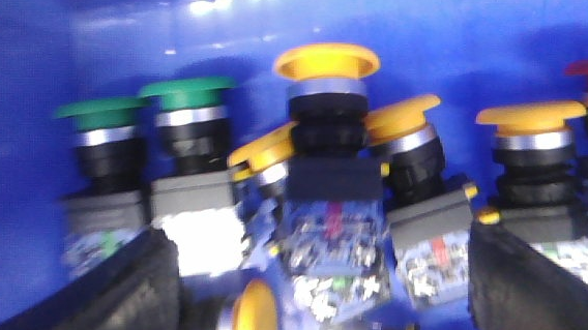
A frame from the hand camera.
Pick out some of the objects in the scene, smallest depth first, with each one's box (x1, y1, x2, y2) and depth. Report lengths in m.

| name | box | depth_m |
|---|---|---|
| yellow push button switch | [274, 42, 380, 81] | 0.174 |
| yellow push button switch | [476, 100, 587, 137] | 0.180 |
| yellow push button switch | [365, 94, 441, 145] | 0.188 |
| yellow push button switch | [248, 138, 295, 174] | 0.193 |
| yellow push button switch | [228, 122, 296, 168] | 0.195 |
| green push button switch | [140, 77, 235, 111] | 0.197 |
| green push button switch | [54, 97, 148, 131] | 0.202 |

